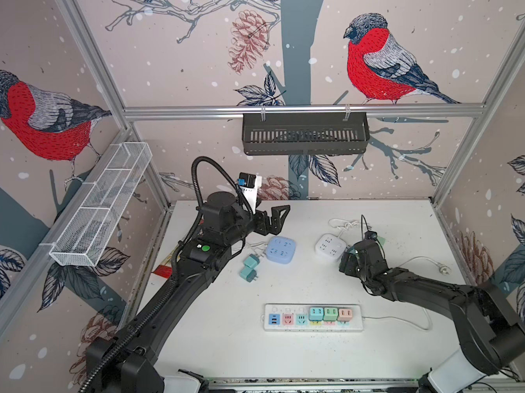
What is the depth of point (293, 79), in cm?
90.6
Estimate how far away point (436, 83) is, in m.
0.904
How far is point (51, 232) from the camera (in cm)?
66.8
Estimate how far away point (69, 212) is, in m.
0.713
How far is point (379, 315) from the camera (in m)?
0.901
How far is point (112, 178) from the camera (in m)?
0.871
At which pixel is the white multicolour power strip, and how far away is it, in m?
(296, 317), 0.875 m
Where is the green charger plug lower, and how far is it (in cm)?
(330, 313), 83.4 cm
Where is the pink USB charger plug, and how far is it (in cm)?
(345, 315), 83.3 cm
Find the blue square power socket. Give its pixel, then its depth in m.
(282, 249), 1.042 m
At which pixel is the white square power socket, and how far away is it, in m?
(333, 246), 1.044 m
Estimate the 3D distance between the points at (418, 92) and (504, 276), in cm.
64.3
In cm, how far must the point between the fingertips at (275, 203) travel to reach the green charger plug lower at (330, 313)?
36.5
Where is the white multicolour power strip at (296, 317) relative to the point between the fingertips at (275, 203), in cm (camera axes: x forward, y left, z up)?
12.1, -6.0, -34.3
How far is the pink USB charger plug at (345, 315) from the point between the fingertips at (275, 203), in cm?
38.9
